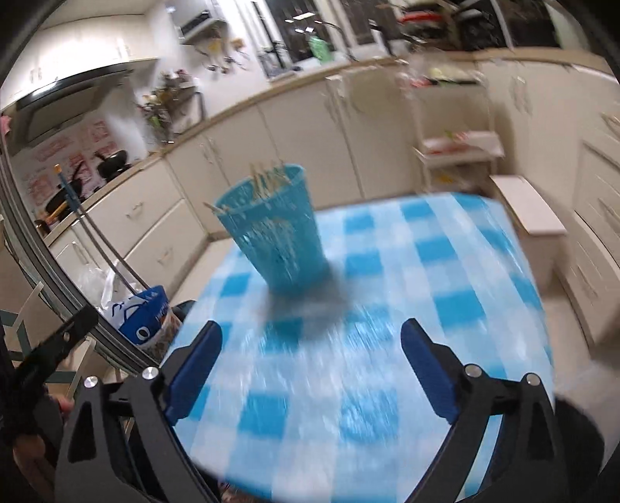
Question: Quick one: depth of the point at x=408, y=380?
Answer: about 20.1 centimeters

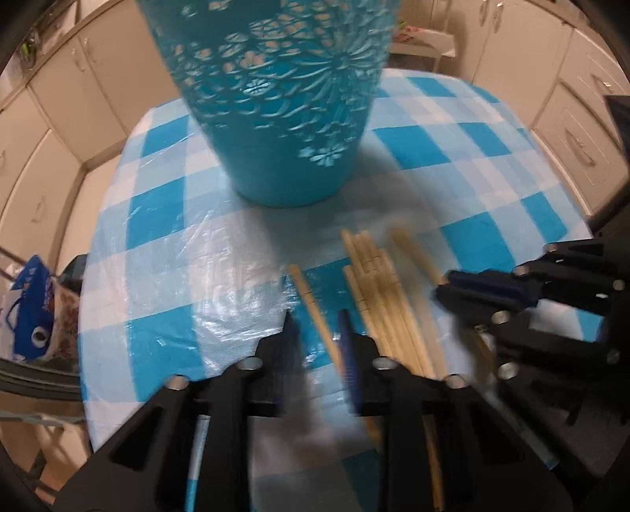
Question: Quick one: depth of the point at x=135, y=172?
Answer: about 18.5 centimeters

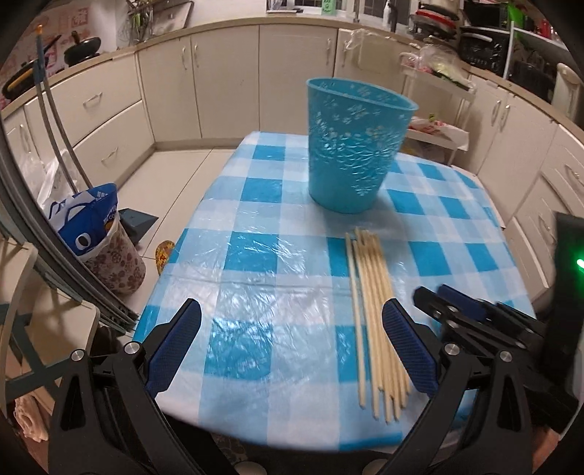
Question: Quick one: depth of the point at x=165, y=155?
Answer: about 124.4 centimeters

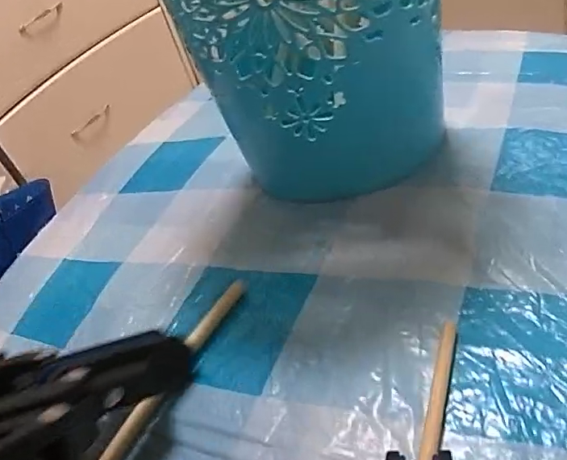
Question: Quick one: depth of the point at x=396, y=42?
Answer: about 18.4 centimeters

